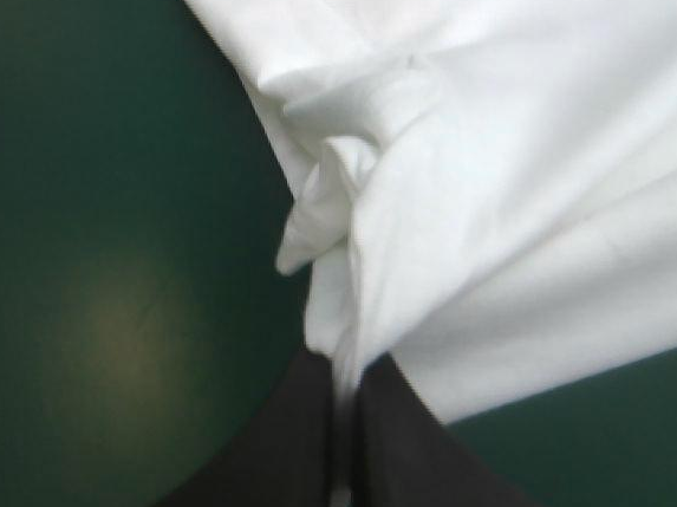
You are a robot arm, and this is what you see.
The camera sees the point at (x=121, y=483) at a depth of 24.4 cm.
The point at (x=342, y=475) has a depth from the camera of 10.9 cm.
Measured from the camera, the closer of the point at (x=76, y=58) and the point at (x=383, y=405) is the point at (x=383, y=405).
